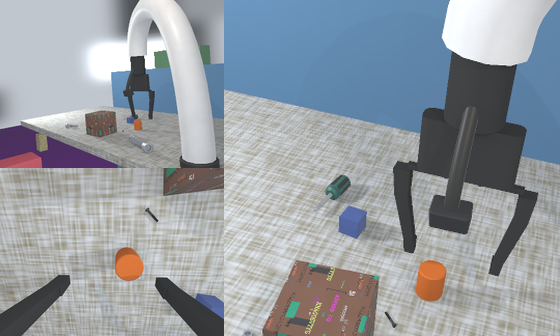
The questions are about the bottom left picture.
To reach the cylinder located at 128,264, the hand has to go right.
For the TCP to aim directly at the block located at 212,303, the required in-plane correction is 13.0 cm to the right and 4.7 cm down.
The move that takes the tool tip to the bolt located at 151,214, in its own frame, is 4.7 cm to the right, 6.4 cm up and 4.4 cm forward.
